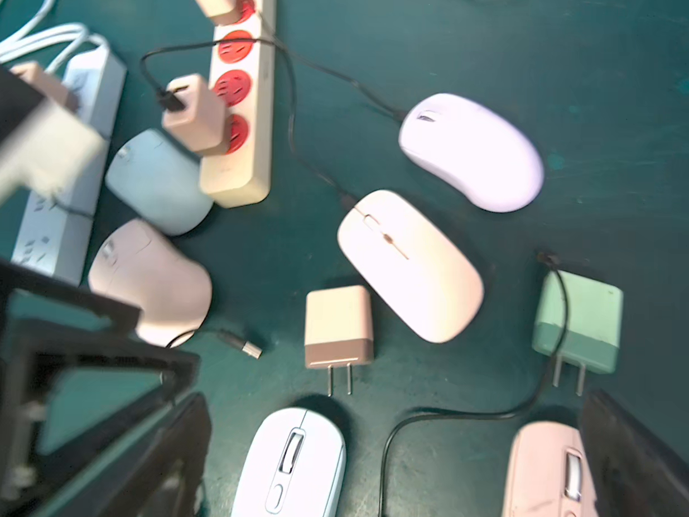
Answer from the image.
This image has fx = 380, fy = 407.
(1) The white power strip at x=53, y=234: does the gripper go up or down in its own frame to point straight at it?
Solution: Down
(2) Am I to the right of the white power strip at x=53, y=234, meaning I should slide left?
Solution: Yes
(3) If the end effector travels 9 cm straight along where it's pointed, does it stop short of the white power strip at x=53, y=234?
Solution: Yes
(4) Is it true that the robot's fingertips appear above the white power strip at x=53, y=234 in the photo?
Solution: No
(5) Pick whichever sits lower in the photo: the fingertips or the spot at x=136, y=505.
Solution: The spot at x=136, y=505
